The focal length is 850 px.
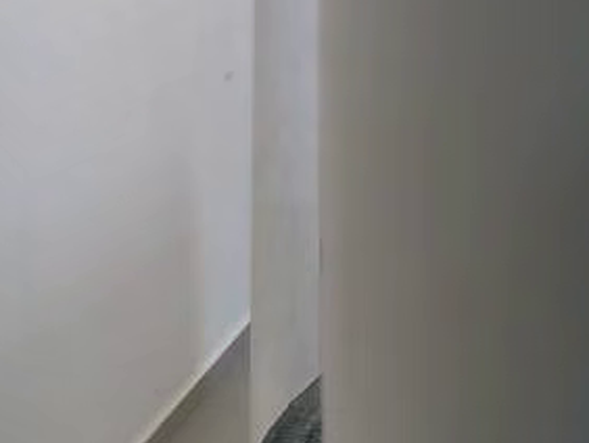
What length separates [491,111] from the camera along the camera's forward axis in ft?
0.180

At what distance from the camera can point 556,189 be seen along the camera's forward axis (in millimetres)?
54

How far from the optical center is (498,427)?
0.190ft

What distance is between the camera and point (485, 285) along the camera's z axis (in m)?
0.057

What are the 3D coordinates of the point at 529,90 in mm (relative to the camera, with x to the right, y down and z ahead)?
(15, -8, 54)

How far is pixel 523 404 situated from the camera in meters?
0.057

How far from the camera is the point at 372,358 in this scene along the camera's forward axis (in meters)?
0.063

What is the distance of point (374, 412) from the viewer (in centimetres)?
6.4

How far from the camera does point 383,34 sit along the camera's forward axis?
57 millimetres

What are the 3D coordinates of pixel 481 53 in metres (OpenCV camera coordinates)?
(0.012, -0.011, 0.054)

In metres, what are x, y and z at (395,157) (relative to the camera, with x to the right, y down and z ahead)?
(0.007, -0.004, 0.058)

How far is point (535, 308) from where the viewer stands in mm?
56
